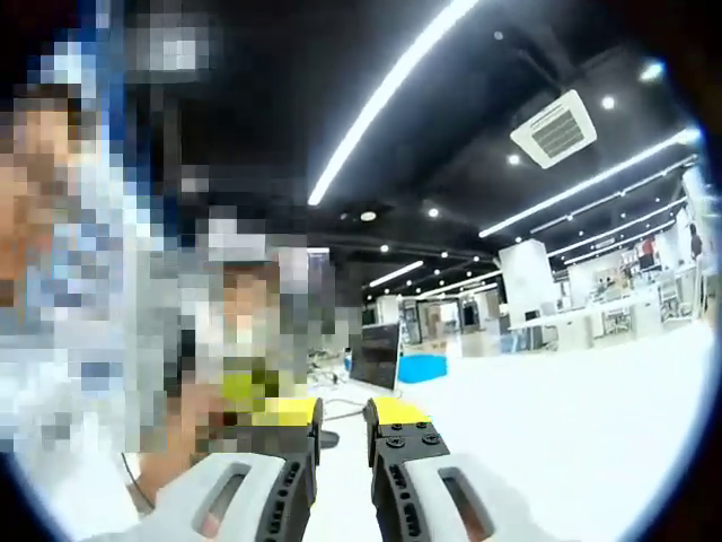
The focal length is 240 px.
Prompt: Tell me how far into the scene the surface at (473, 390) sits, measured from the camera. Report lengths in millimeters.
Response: Around 674 mm.

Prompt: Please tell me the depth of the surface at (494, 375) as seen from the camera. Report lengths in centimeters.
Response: Around 76.6 cm.

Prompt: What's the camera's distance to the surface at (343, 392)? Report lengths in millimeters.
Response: Around 910 mm.

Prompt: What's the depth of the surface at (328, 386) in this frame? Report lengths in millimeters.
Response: Around 1039 mm.

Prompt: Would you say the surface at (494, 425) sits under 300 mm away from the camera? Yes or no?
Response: No.

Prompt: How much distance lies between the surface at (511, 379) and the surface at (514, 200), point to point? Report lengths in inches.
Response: Around 150.6 in.

